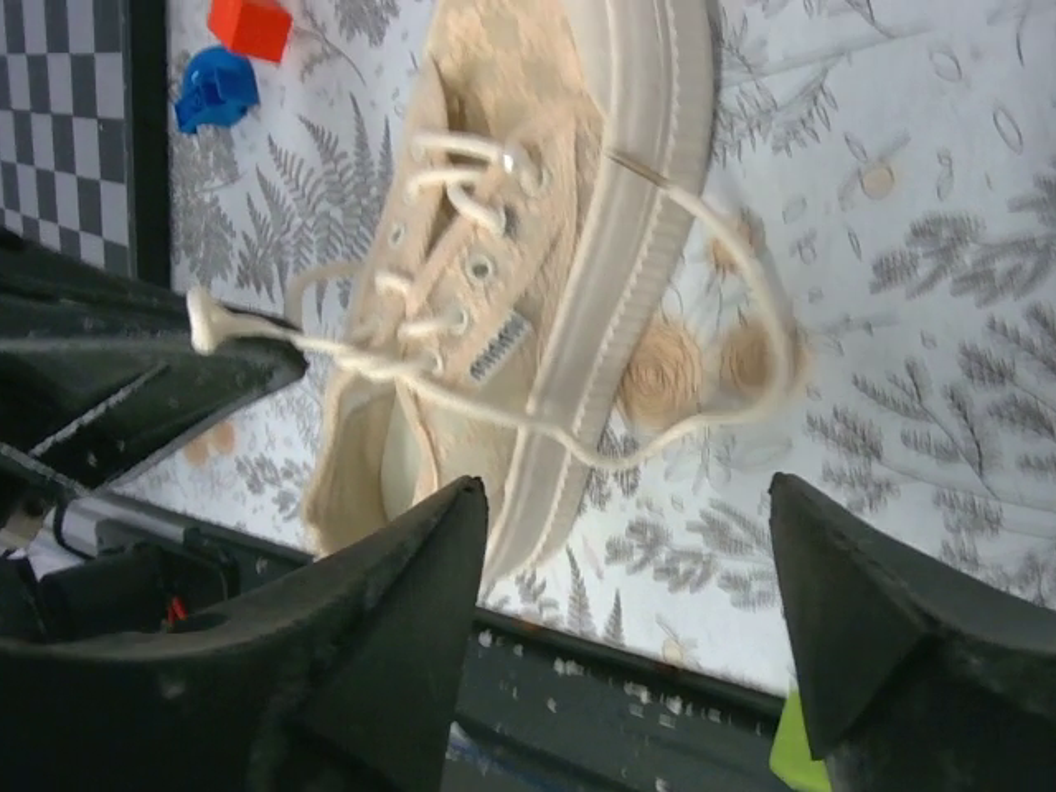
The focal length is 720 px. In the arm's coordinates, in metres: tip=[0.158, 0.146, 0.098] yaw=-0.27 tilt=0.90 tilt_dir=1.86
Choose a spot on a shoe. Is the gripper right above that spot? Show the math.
Shoe: at (509, 279)
Where the gripper would land: (800, 422)
Gap right in the image ~ -0.070 m
Gap up in the image ~ 0.046 m
Image right, in the arm's axes = (cos(yaw), sin(yaw)) = (cos(-0.27), sin(-0.27)) = (0.964, -0.267)
Image up, in the arm's axes = (-sin(yaw), cos(yaw)) = (0.267, 0.964)
Move = gap right * image right + gap up * image up = -0.070 * (0.964, -0.267) + 0.046 * (0.267, 0.964) = (-0.055, 0.063) m
Target = tip + move = (0.158, 0.146) + (-0.055, 0.063) = (0.103, 0.209) m
Distance to move = sqrt((-0.055)**2 + 0.063**2) = 0.084 m
Lined up (within 0.02 m)? 0.084 >= 0.02, so no
